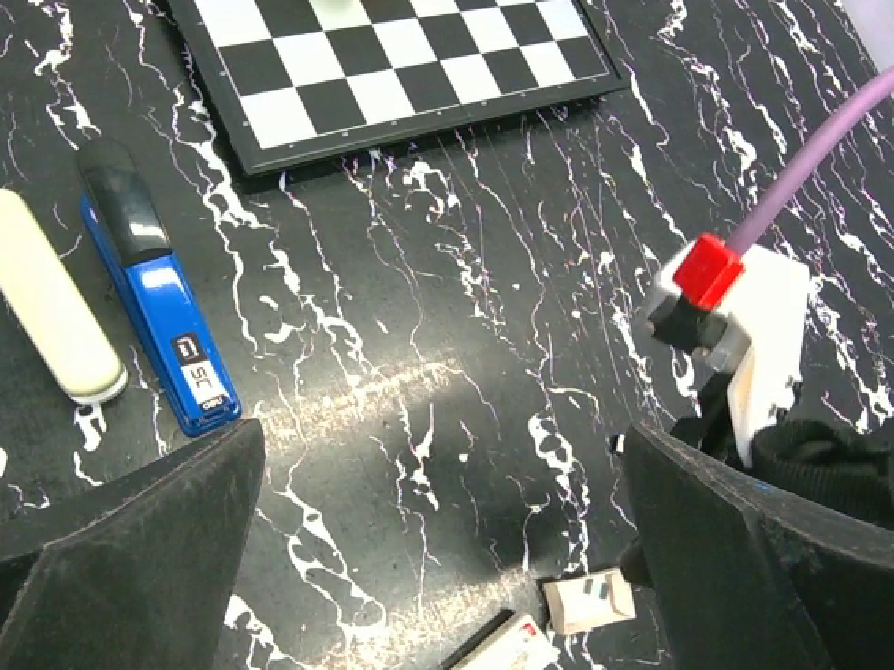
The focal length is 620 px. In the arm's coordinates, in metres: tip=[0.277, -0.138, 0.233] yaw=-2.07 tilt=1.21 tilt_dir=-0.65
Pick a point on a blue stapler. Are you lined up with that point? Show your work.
Blue stapler: pixel (117, 207)
Spot straight below the gripper: (302, 505)
Error right in the picture ≈ -0.107 m
Error up in the picture ≈ 0.131 m
Picture right, in the arm's axes = (cos(yaw), sin(yaw)) = (cos(-2.07), sin(-2.07)) = (-0.479, -0.878)
Picture up, in the arm's axes = (-sin(yaw), cos(yaw)) = (0.878, -0.479)
Move = error right × picture right + error up × picture up = -0.107 × (-0.479, -0.878) + 0.131 × (0.878, -0.479) = (0.166, 0.031) m
Target = tip + move = (0.277, -0.138) + (0.166, 0.031) = (0.443, -0.107) m
Length of the move = √(0.166² + 0.031²) = 0.169 m
Lined up (within 0.02 m)? 0.169 ≥ 0.02, so no
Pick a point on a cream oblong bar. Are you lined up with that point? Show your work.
Cream oblong bar: pixel (0, 226)
Spot straight below the gripper: (302, 505)
Error right in the picture ≈ -0.154 m
Error up in the picture ≈ 0.115 m
Picture right, in the arm's axes = (cos(yaw), sin(yaw)) = (cos(-2.07), sin(-2.07)) = (-0.479, -0.878)
Picture up, in the arm's axes = (-sin(yaw), cos(yaw)) = (0.878, -0.479)
Move = error right × picture right + error up × picture up = -0.154 × (-0.479, -0.878) + 0.115 × (0.878, -0.479) = (0.175, 0.080) m
Target = tip + move = (0.277, -0.138) + (0.175, 0.080) = (0.452, -0.058) m
Length of the move = √(0.175² + 0.080²) = 0.192 m
Lined up (within 0.02 m)? 0.192 ≥ 0.02, so no
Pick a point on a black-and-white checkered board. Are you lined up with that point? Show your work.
Black-and-white checkered board: pixel (316, 71)
Spot straight below the gripper: (302, 505)
Error right in the picture ≈ -0.017 m (as if seen from straight overhead; perspective puts the point's pixel right of the landing spot)
Error up in the picture ≈ 0.267 m
Picture right, in the arm's axes = (cos(yaw), sin(yaw)) = (cos(-2.07), sin(-2.07)) = (-0.479, -0.878)
Picture up, in the arm's axes = (-sin(yaw), cos(yaw)) = (0.878, -0.479)
Move = error right × picture right + error up × picture up = -0.017 × (-0.479, -0.878) + 0.267 × (0.878, -0.479) = (0.243, -0.113) m
Target = tip + move = (0.277, -0.138) + (0.243, -0.113) = (0.520, -0.251) m
Length of the move = √(0.243² + (-0.113)²) = 0.268 m
Lined up (within 0.02 m)? 0.268 ≥ 0.02, so no
